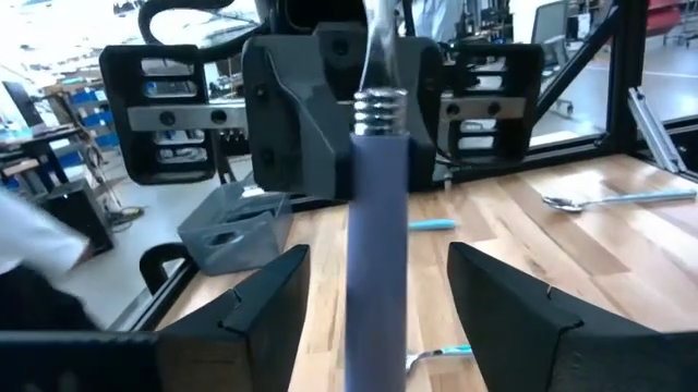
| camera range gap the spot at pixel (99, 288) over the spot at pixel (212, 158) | 93 inches |
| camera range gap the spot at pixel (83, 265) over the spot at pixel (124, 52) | 111 inches |
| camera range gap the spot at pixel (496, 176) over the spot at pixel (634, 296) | 12 inches |
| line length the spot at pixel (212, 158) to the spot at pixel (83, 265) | 142 inches |
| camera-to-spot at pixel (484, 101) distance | 6 inches |
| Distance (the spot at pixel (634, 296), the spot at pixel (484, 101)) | 12 inches |
